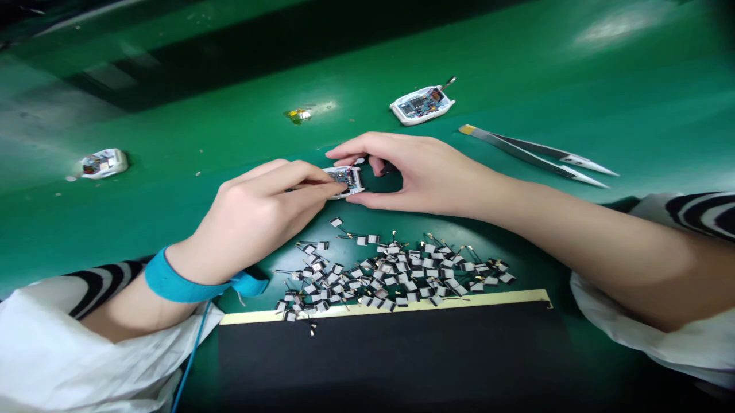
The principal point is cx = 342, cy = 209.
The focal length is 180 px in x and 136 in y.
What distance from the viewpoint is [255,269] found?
0.160 metres

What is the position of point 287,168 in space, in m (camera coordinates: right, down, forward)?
(-0.034, -0.034, 0.110)

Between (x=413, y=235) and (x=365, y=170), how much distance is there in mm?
89

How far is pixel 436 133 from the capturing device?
0.559 ft

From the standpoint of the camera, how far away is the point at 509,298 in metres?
0.133

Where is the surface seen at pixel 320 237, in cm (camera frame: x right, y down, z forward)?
(-1.9, 3.4, 16.3)

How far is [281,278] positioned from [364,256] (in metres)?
0.080

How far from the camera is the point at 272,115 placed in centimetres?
19.4

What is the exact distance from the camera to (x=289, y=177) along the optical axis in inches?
4.27

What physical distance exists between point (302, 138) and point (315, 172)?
0.098m

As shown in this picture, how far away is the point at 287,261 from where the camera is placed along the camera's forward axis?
0.536 ft

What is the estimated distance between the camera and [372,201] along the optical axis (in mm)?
140

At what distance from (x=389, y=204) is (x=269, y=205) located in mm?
84

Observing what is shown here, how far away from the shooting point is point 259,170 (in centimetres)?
11.1

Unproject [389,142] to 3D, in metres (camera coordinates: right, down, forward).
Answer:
(0.030, -0.056, 0.112)

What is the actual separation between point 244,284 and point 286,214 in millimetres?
103

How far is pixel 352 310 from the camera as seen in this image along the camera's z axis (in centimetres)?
14.2
